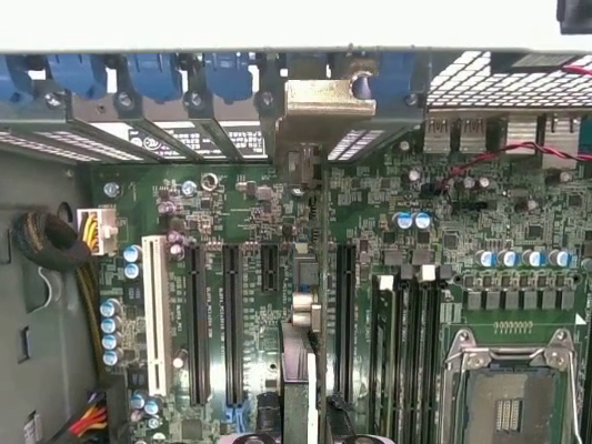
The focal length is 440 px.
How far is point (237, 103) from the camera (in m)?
0.125
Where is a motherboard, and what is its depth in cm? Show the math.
Location: (458, 288)
Opposite edges: (100, 275), (588, 327)
Size in the image = sqrt((588 - 100)**2 + (327 - 275)**2) = 491 px
True size ~ 27.5 cm
Distance from the camera = focal length * true size / size in the image = 440 * 27.5 / 491 = 24.6 cm
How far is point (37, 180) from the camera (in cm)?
19.4
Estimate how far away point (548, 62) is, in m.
0.098
